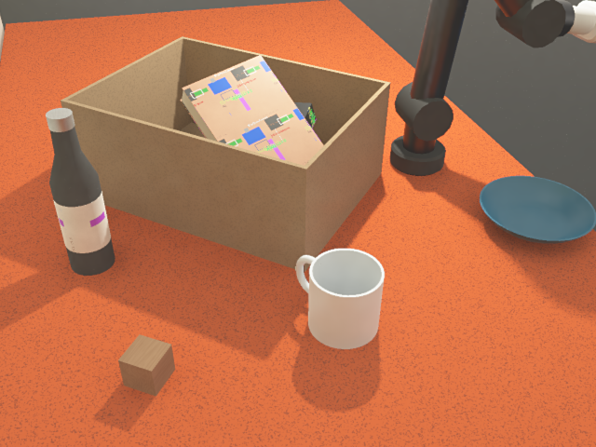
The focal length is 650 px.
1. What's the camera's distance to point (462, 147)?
1.20 m.
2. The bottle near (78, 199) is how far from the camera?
0.83 m, roughly.
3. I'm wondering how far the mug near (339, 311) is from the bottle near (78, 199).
0.36 m or so.
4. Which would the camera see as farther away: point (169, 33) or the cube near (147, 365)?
I think point (169, 33).
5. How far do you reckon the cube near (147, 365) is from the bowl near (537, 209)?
~0.66 m
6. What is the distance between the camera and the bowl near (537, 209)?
1.03 m from the camera.
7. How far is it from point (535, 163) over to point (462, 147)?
They're about 1.46 m apart.
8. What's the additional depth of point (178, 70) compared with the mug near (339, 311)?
Depth difference is 0.42 m.
